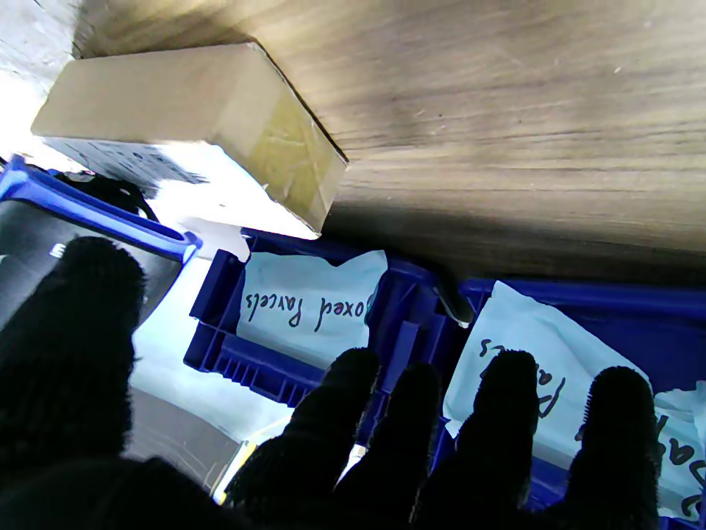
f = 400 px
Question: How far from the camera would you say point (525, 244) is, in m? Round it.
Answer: I'd estimate 0.22 metres.

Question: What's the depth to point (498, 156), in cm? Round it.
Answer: I'd say 16 centimetres.

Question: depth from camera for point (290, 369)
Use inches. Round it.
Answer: It's about 13 inches away.

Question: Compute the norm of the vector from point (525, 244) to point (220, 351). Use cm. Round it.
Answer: Roughly 26 centimetres.

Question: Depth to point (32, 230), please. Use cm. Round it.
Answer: Around 15 centimetres.

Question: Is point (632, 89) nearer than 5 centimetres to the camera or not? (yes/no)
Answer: no

